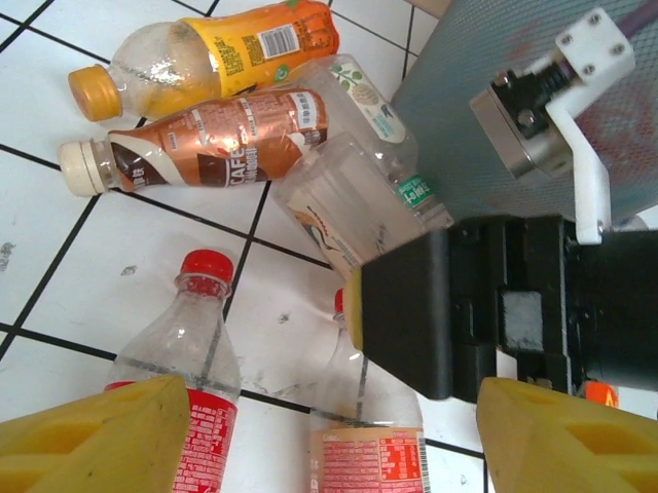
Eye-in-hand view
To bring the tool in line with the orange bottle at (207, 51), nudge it left.
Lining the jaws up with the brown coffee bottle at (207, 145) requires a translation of 7.5 cm to the left and 1.9 cm up.
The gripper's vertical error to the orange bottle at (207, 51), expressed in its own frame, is 7.0 cm up.
